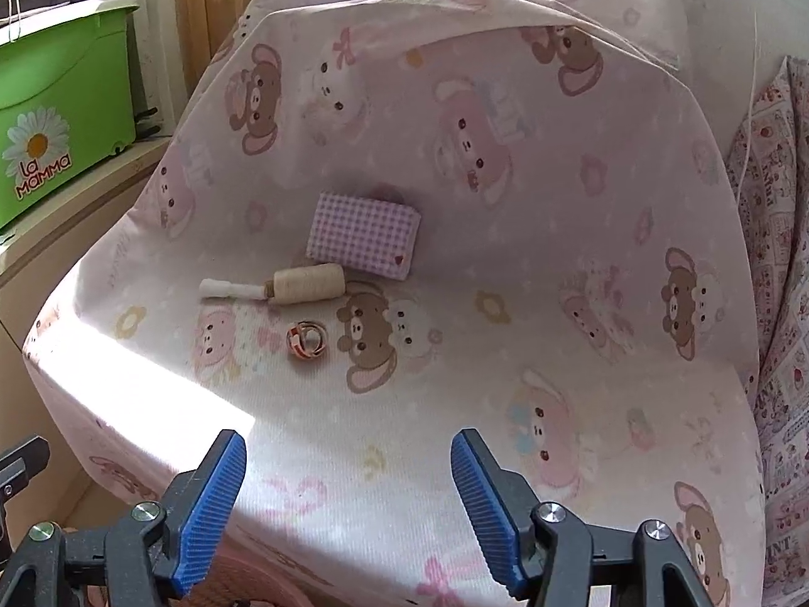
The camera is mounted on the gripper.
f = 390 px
**How long is the small checked tissue pack at pixel (358, 233) in reality? (Unit: cm) Use a full sentence.**
Taking its longest dimension, the small checked tissue pack at pixel (358, 233) measures about 7.5 cm.

**Looking at the small checked tissue pack at pixel (358, 233), how wide is it? (Unit: cm) Use a full sentence.**
Width-wise, the small checked tissue pack at pixel (358, 233) comes in at 5.1 cm.

**depth from camera for the small checked tissue pack at pixel (358, 233)
(Unit: cm) Use a full sentence.**
The camera is separated from the small checked tissue pack at pixel (358, 233) by 26.6 cm.

**Find the distance between the pink cartoon-print sheet at pixel (571, 312) and the camera. (Unit: cm) Use a full sentence.**
From the lens, the pink cartoon-print sheet at pixel (571, 312) is about 25.9 cm away.

**If I drew a straight line from the pink cartoon-print sheet at pixel (571, 312) to the small checked tissue pack at pixel (358, 233), how long would it be? (Unit: cm) Use a full sentence.**
From the pink cartoon-print sheet at pixel (571, 312) to the small checked tissue pack at pixel (358, 233) it is 17.1 cm.

